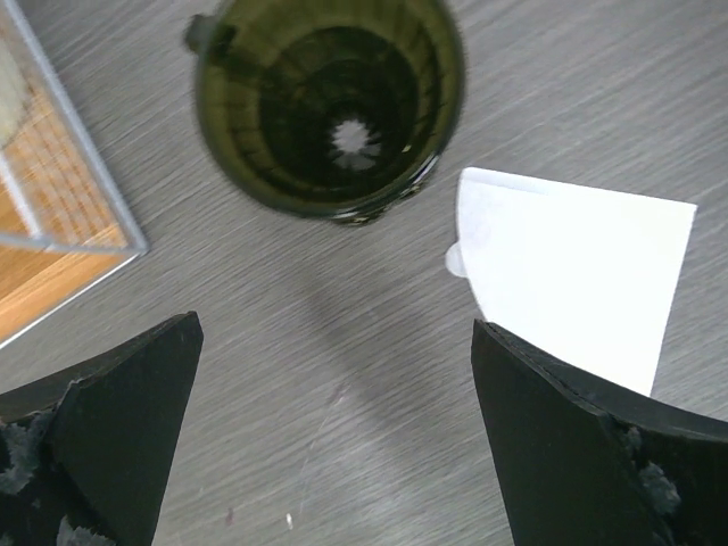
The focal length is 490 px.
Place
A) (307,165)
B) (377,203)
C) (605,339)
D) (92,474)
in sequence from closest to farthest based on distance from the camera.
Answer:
1. (92,474)
2. (377,203)
3. (307,165)
4. (605,339)

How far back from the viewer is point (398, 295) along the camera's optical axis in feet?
0.88

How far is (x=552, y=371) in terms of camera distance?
0.10m

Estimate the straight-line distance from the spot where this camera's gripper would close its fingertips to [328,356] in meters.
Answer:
0.13

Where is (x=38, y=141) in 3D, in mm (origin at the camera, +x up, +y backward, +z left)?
(76, -275, 189)

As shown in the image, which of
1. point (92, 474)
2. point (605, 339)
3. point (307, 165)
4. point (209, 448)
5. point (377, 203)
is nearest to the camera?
point (92, 474)

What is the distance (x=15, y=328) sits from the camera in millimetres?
280

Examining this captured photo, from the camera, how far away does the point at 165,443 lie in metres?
0.12

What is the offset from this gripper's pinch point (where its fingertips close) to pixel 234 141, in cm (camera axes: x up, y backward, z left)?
(7.1, -4.8, 4.3)

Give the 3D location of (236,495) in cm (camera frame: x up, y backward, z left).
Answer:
(-12.8, -27.7, 7.4)

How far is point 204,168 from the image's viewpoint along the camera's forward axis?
27.8 cm

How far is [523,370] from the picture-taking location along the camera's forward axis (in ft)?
0.36

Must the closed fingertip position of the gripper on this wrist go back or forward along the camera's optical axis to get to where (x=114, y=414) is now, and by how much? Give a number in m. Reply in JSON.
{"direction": "back", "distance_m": 0.056}

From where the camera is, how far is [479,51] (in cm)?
26.2

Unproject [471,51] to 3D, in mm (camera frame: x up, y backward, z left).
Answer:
(117, -262, -57)

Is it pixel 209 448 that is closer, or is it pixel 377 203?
pixel 377 203

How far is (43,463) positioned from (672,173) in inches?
11.15

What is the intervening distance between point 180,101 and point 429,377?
21.0cm

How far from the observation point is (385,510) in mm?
269

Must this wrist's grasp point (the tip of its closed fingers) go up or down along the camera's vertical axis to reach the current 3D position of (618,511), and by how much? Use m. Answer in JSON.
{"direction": "down", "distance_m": 0.018}

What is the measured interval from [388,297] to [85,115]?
0.689 feet

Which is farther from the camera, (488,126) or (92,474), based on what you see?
(488,126)

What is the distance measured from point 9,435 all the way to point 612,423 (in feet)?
0.28

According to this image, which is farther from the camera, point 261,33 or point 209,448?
point 209,448

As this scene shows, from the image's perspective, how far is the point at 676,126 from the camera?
0.25 meters

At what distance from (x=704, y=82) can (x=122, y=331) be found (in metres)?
0.34
